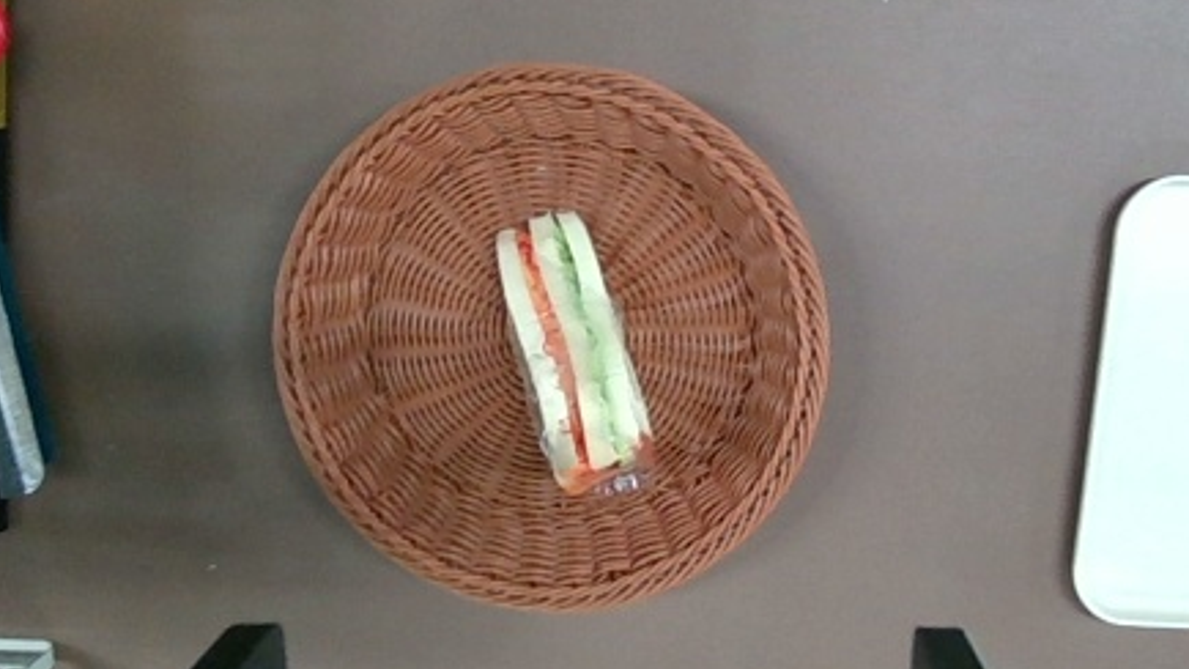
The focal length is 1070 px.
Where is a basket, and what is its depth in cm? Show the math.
Location: (401, 390)
Edge pixels: (275, 335), (825, 335)
Size in pixels = 825 - 275 = 550 px
Actual size ≈ 29.2 cm
Depth = focal length * actual size / size in pixels = 1070 * 29.2 / 550 = 56.8 cm
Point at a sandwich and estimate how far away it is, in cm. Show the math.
Location: (590, 409)
Edge pixels: (523, 368), (624, 341)
Size in pixels = sqrt((624 - 523)^2 + (368 - 341)^2) = 105 px
Actual size ≈ 5.1 cm
Depth = focal length * actual size / size in pixels = 1070 * 5.1 / 105 = 52.0 cm
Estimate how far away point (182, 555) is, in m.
0.641
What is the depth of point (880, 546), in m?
0.630
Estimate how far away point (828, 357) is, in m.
0.556
